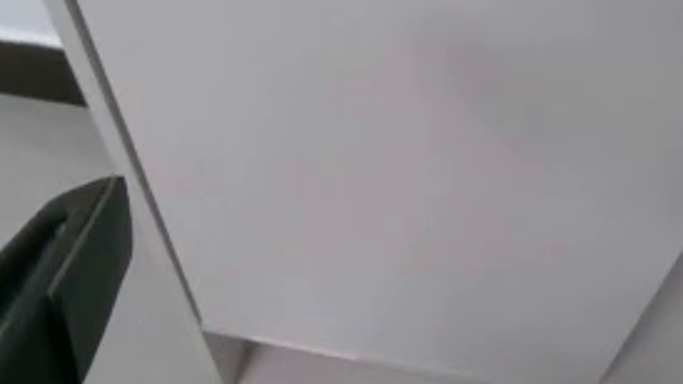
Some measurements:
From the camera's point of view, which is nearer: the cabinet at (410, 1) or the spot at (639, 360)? Closer: the cabinet at (410, 1)
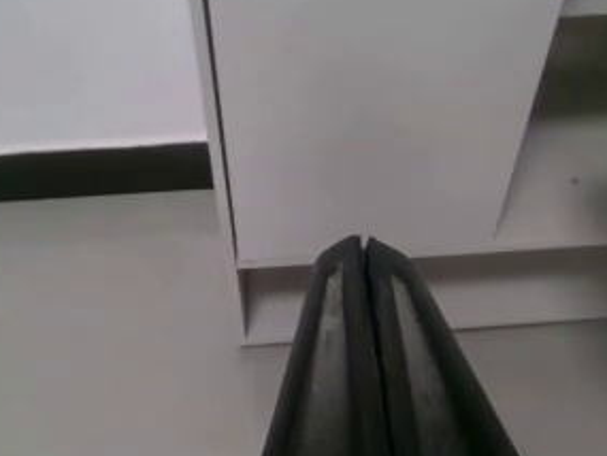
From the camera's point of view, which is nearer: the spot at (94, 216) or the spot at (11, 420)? Closer: the spot at (11, 420)
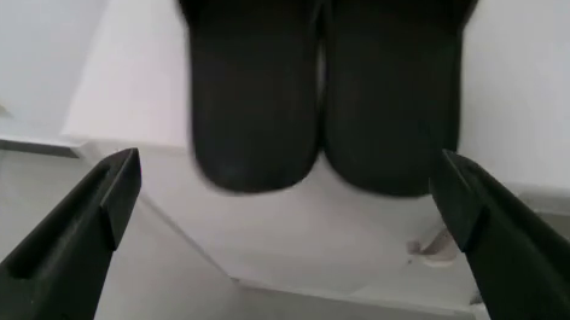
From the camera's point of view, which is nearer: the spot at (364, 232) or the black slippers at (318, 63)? Closer: the black slippers at (318, 63)
